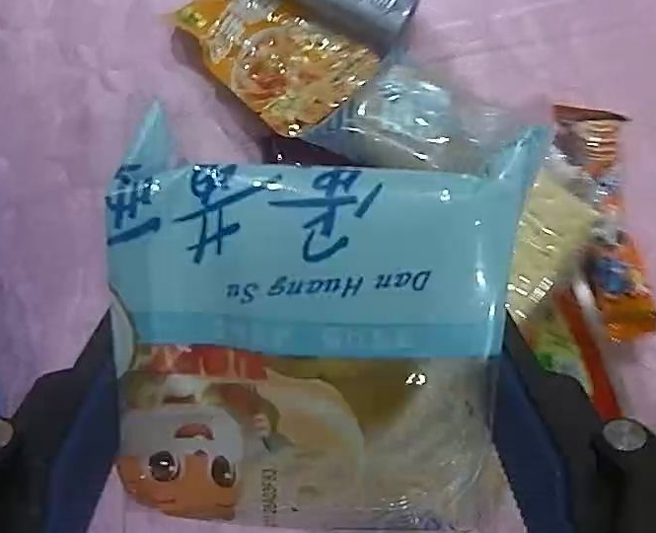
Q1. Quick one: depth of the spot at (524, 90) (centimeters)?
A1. 21.9cm

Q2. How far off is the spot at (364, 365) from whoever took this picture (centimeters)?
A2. 9.8cm

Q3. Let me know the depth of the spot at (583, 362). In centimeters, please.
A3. 19.9cm

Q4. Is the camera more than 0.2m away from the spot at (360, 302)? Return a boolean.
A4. False

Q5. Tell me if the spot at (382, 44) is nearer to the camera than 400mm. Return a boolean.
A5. True

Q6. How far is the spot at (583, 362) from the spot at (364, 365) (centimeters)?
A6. 13.2cm

